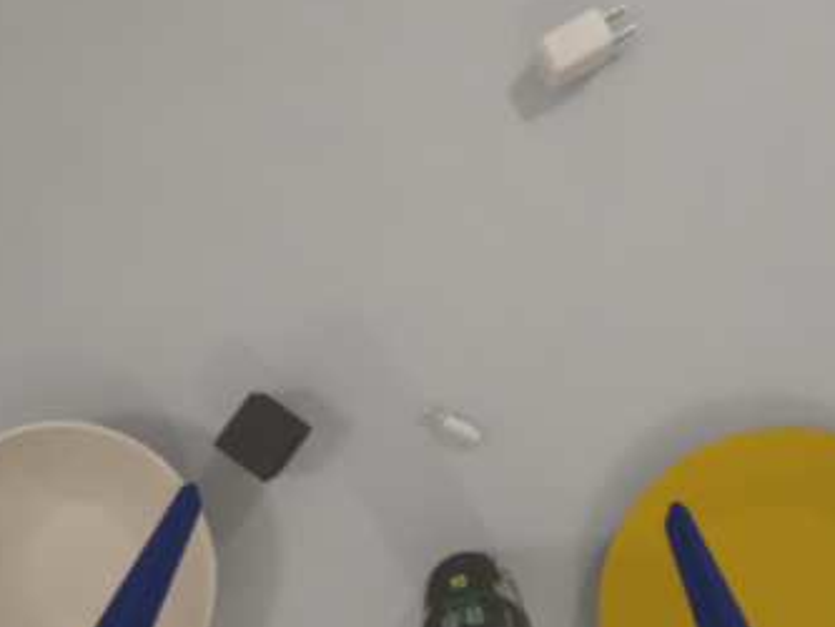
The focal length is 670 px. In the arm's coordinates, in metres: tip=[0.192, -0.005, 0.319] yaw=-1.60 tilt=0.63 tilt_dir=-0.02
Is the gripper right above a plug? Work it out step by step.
Plug: at (455, 425)
Spot straight below the gripper: (439, 428)
Gap right in the image ≈ 0.009 m
Gap up in the image ≈ 0.003 m
Image right, in the arm's axes = (cos(yaw), sin(yaw)) = (cos(-1.60), sin(-1.60)) = (-0.029, -1.000)
Image up, in the arm's axes = (-sin(yaw), cos(yaw)) = (1.000, -0.029)
Move = gap right · image right + gap up · image up = 0.009 · (-0.029, -1.000) + 0.003 · (1.000, -0.029) = (0.003, -0.009) m
Goal = tip + move = (0.192, -0.005) + (0.003, -0.009) = (0.195, -0.014) m
Distance to move = √(0.003² + (-0.009)²) = 0.009 m
Lined up (within 0.02 m)? 0.009 < 0.02, so yes
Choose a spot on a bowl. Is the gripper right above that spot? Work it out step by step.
Bowl: at (48, 565)
Spot straight below the gripper: (439, 428)
Gap right in the image ≈ -0.226 m
Gap up in the image ≈ -0.088 m
Image right, in the arm's axes = (cos(yaw), sin(yaw)) = (cos(-1.60), sin(-1.60)) = (-0.029, -1.000)
Image up, in the arm's axes = (-sin(yaw), cos(yaw)) = (1.000, -0.029)
Move = gap right · image right + gap up · image up = -0.226 · (-0.029, -1.000) + (-0.088) · (1.000, -0.029) = (-0.081, 0.229) m
Goal = tip + move = (0.192, -0.005) + (-0.081, 0.229) = (0.111, 0.224) m
Distance to move = √((-0.081)² + 0.229²) = 0.243 m
Lined up (within 0.02 m)? 0.243 ≥ 0.02, so no
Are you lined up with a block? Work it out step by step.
Block: at (262, 437)
Spot straight below the gripper: (439, 428)
Gap right in the image ≈ -0.094 m
Gap up in the image ≈ -0.007 m
Image right, in the arm's axes = (cos(yaw), sin(yaw)) = (cos(-1.60), sin(-1.60)) = (-0.029, -1.000)
Image up, in the arm's axes = (-sin(yaw), cos(yaw)) = (1.000, -0.029)
Move = gap right · image right + gap up · image up = -0.094 · (-0.029, -1.000) + (-0.007) · (1.000, -0.029) = (-0.004, 0.094) m
Goal = tip + move = (0.192, -0.005) + (-0.004, 0.094) = (0.188, 0.089) m
Distance to move = √((-0.004)² + 0.094²) = 0.094 m
Lined up (within 0.02 m)? 0.094 ≥ 0.02, so no
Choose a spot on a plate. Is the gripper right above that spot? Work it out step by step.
Plate: at (813, 598)
Spot straight below the gripper: (439, 428)
Gap right in the image ≈ 0.216 m
Gap up in the image ≈ -0.088 m
Image right, in the arm's axes = (cos(yaw), sin(yaw)) = (cos(-1.60), sin(-1.60)) = (-0.029, -1.000)
Image up, in the arm's axes = (-sin(yaw), cos(yaw)) = (1.000, -0.029)
Move = gap right · image right + gap up · image up = 0.216 · (-0.029, -1.000) + (-0.088) · (1.000, -0.029) = (-0.094, -0.213) m
Goal = tip + move = (0.192, -0.005) + (-0.094, -0.213) = (0.098, -0.218) m
Distance to move = √((-0.094)² + (-0.213)²) = 0.233 m
Lined up (within 0.02 m)? 0.233 ≥ 0.02, so no
